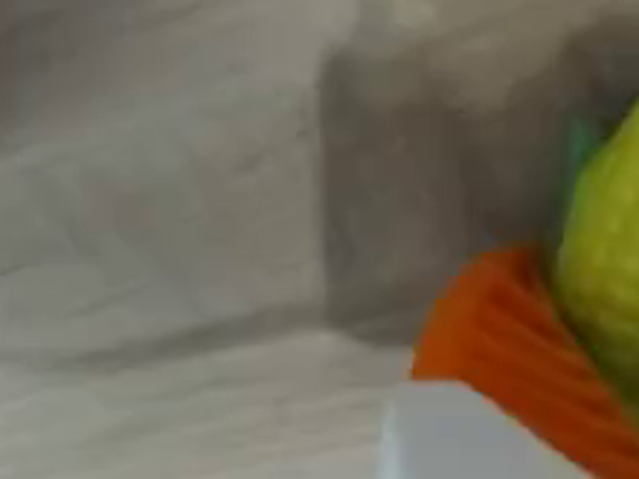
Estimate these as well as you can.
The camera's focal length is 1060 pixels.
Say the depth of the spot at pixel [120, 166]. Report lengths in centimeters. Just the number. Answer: 20.2
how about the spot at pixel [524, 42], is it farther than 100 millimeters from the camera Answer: Yes
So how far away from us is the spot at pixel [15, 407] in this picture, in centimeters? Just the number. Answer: 23.3
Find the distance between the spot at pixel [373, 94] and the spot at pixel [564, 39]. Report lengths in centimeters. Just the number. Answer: 3.5
